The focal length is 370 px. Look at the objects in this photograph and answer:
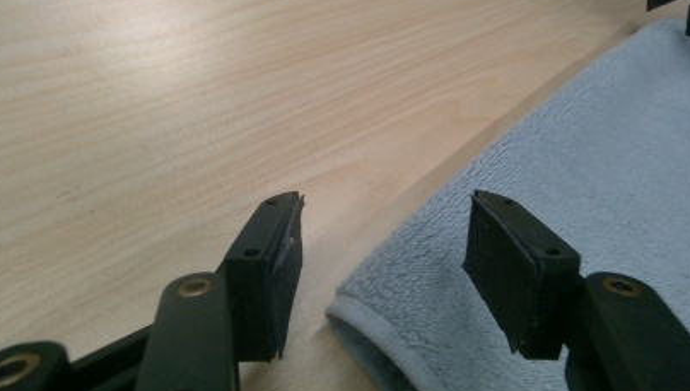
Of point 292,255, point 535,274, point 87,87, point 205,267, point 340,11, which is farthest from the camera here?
point 340,11

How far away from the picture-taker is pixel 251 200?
5.44 inches

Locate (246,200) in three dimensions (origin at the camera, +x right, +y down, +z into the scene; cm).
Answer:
(-3.6, 0.2, 13.8)

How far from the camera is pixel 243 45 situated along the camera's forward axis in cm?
18.2

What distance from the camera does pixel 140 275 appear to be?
0.378 ft

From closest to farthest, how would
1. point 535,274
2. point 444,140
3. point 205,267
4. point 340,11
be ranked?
point 535,274 < point 205,267 < point 444,140 < point 340,11

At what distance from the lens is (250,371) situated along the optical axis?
4.26 inches

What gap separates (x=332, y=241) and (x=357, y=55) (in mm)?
113

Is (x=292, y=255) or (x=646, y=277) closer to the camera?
(x=292, y=255)

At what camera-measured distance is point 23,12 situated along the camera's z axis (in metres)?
0.159

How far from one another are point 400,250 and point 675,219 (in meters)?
0.167

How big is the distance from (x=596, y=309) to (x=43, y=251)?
14.3 centimetres

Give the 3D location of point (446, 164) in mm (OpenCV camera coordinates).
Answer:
(47, -14, 172)

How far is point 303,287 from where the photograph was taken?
0.124 m

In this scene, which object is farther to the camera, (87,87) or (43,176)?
(87,87)

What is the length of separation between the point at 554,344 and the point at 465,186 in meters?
0.075

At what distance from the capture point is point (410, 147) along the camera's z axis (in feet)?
0.565

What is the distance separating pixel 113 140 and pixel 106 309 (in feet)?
0.208

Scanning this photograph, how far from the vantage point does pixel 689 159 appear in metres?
0.208

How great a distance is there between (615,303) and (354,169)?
4.28 inches

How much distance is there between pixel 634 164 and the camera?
0.194 metres

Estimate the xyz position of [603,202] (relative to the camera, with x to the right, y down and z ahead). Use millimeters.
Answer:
(124, 3, 175)

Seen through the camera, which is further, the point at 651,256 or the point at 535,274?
the point at 651,256
